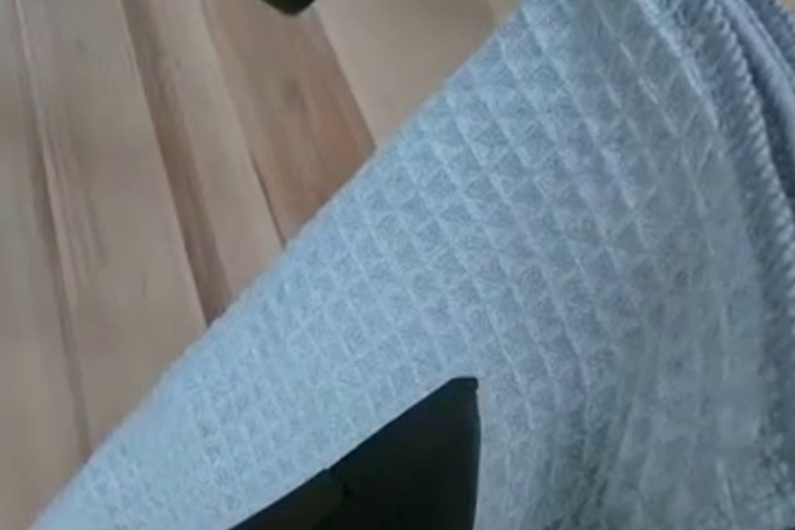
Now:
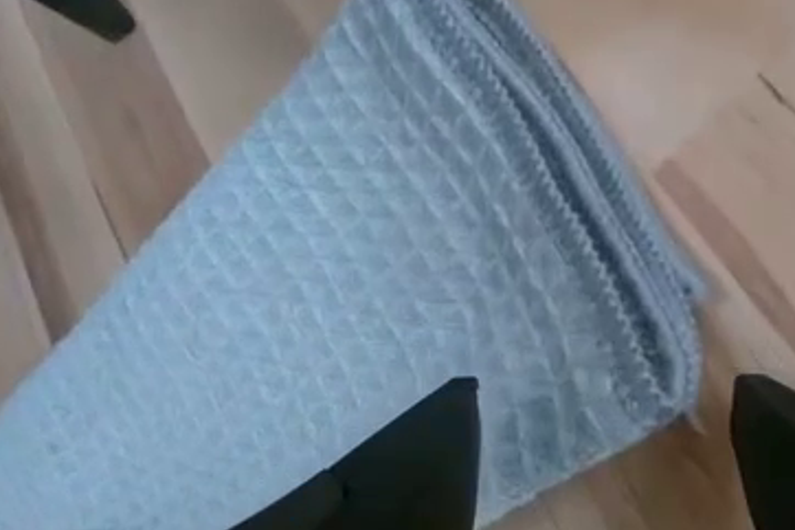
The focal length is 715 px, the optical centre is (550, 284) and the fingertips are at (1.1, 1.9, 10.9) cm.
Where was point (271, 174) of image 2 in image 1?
[449, 154]
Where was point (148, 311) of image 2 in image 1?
[306, 298]
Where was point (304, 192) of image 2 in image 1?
[485, 175]
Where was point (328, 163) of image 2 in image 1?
[515, 141]
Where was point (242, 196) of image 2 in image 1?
[416, 177]
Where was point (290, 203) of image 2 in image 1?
[469, 187]
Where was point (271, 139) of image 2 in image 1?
[452, 113]
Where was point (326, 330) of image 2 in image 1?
[500, 337]
